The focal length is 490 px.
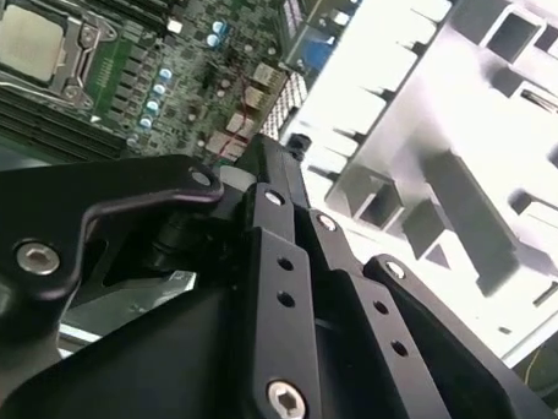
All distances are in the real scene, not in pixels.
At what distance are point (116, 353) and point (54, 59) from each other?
0.306 metres

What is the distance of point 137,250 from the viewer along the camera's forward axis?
0.107 m

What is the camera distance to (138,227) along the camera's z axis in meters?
0.104

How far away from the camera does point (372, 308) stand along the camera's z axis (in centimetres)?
9.7

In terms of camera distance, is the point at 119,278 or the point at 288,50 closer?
the point at 119,278

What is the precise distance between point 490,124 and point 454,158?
36 millimetres

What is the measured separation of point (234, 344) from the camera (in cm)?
7.7

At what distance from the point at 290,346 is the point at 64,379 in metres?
0.033

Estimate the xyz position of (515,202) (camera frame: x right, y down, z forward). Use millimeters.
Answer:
(197, -6, 422)

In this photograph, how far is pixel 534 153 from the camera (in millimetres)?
396

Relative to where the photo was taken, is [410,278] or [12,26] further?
[12,26]

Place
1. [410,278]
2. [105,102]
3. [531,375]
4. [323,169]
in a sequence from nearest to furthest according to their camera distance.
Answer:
[410,278] → [105,102] → [323,169] → [531,375]

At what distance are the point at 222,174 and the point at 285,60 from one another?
11.1 centimetres

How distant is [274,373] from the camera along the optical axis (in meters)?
0.070

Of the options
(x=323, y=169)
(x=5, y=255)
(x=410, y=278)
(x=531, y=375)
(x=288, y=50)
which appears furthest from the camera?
(x=531, y=375)

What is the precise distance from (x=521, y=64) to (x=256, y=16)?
192 millimetres

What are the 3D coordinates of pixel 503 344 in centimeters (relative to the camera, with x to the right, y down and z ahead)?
(23.4, 14.1, 53.4)

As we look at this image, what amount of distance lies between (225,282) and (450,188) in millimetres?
305

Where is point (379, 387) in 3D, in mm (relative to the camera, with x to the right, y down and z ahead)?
(16, 28, 80)

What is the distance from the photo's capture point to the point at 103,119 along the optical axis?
35.1 centimetres

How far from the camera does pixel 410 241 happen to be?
420 millimetres

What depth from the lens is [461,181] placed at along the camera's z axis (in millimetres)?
366
